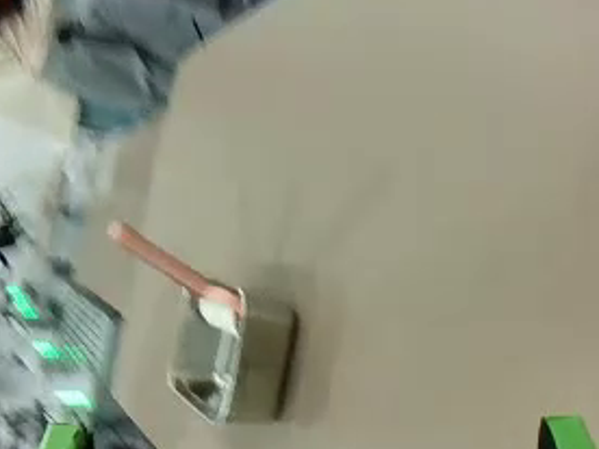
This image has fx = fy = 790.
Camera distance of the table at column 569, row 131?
about 17.0 inches
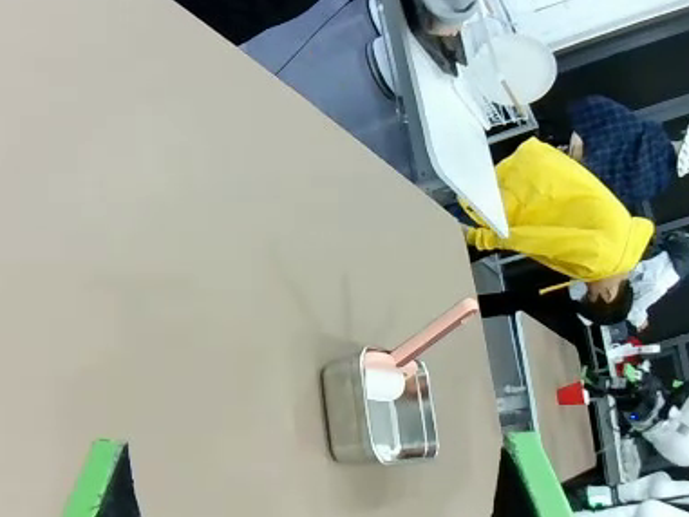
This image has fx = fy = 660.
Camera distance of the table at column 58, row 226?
about 16.8 inches
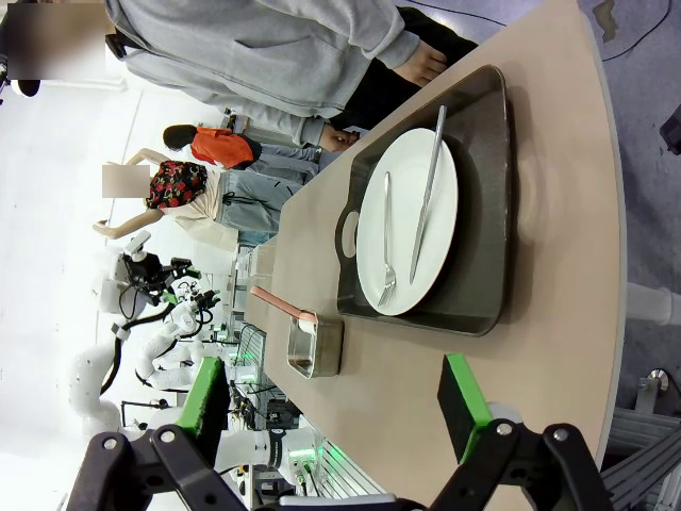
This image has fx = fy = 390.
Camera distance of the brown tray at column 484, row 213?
about 15.4 inches
